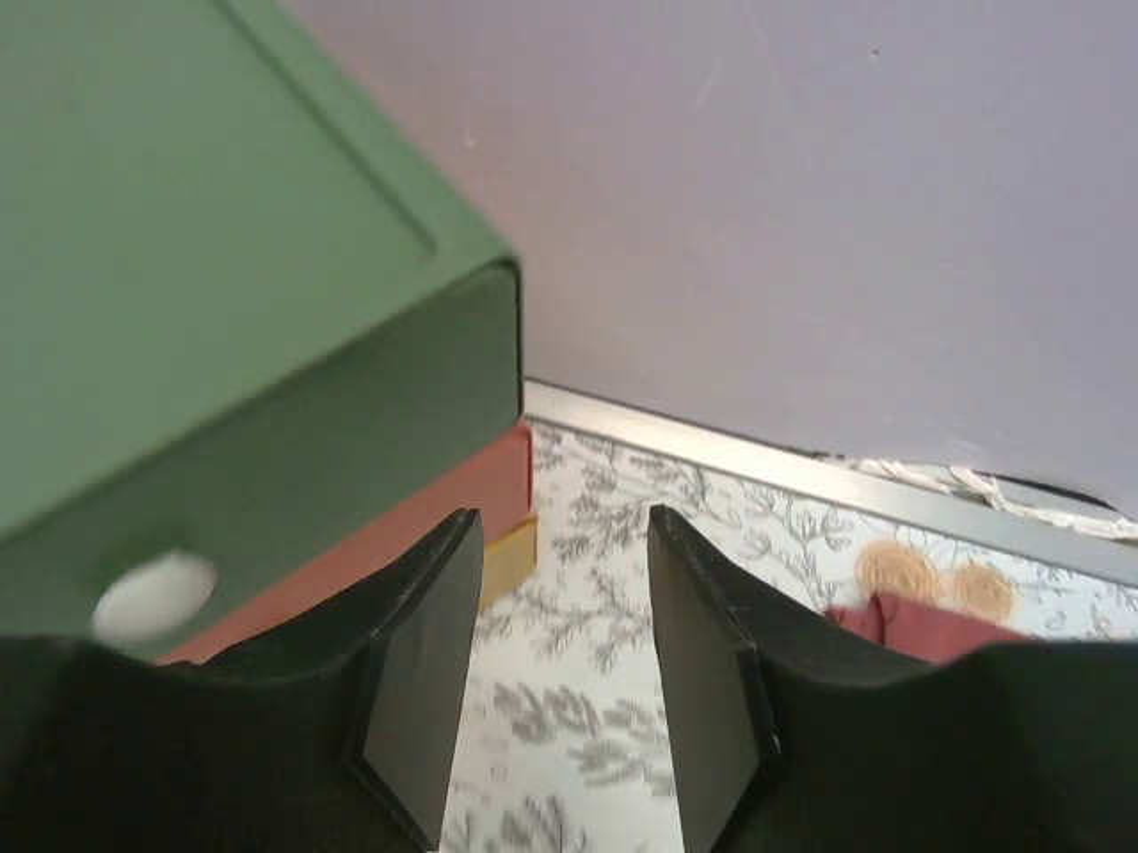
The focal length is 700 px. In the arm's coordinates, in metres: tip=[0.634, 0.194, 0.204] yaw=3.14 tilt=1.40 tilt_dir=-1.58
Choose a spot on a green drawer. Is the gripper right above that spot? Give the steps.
Green drawer: pixel (258, 315)
Where the gripper would land: (561, 685)
Error right in the image ≈ -0.057 m
Error up in the image ≈ 0.025 m
Image right, in the arm's axes = (cos(yaw), sin(yaw)) = (cos(3.14), sin(3.14)) = (-1.000, 0.002)
Image up, in the arm's axes = (-sin(yaw), cos(yaw)) = (-0.002, -1.000)
Move = error right × image right + error up × image up = -0.057 × (-1.000, 0.002) + 0.025 × (-0.002, -1.000) = (0.057, -0.025) m
New position = tip + move = (0.634, 0.194) + (0.057, -0.025) = (0.691, 0.169) m
Distance to move = √(0.057² + (-0.025)²) = 0.062 m
Lined up (within 0.02 m)? 0.062 ≥ 0.02, so no
